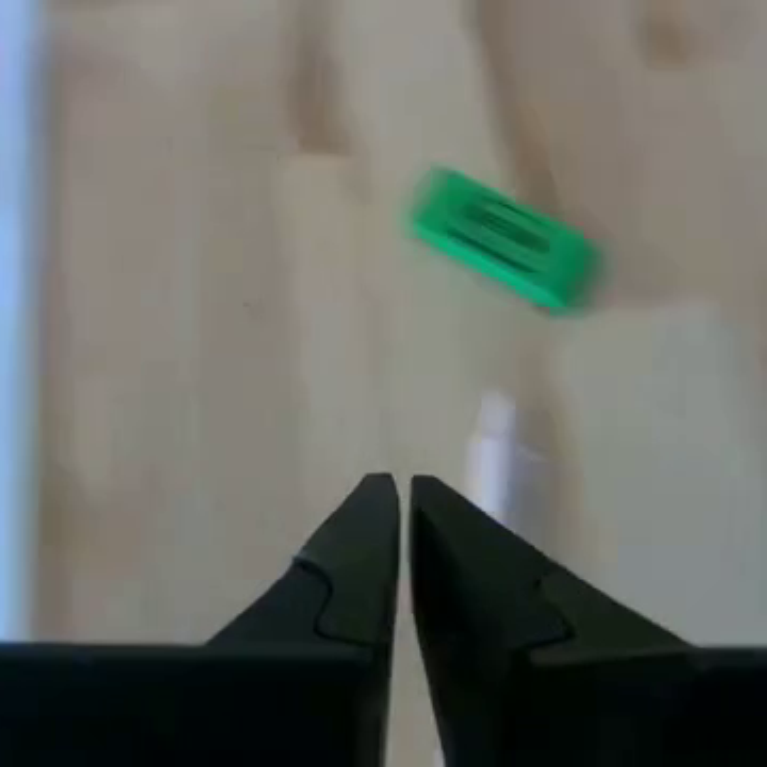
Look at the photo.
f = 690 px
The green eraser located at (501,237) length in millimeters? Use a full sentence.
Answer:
Tip to tip, the green eraser located at (501,237) measures about 47 mm.
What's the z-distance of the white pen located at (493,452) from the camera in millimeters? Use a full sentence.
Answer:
The white pen located at (493,452) is at a depth of 155 mm.
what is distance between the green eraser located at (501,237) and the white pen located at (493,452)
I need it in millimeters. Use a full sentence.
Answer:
The direct distance between the green eraser located at (501,237) and the white pen located at (493,452) works out to 52 mm.
